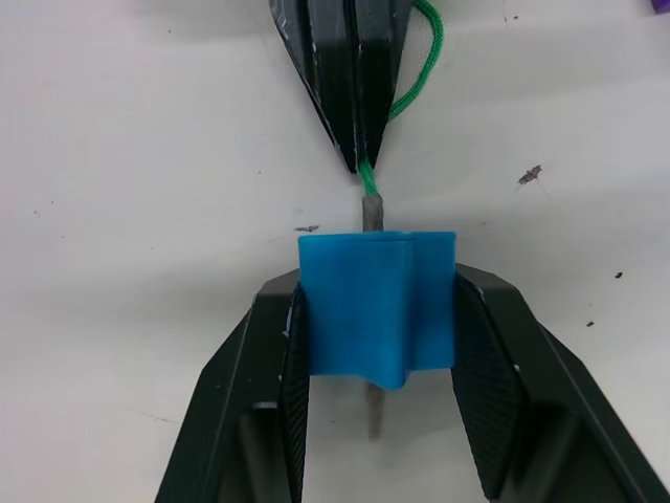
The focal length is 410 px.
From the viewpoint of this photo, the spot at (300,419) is 0.07 m away.
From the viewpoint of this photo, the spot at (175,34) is 0.11 m away.
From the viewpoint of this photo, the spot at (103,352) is 0.10 m away.
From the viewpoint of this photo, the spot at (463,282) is 0.08 m away.
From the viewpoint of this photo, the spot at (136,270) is 0.10 m away.
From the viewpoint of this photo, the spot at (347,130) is 0.10 m away.
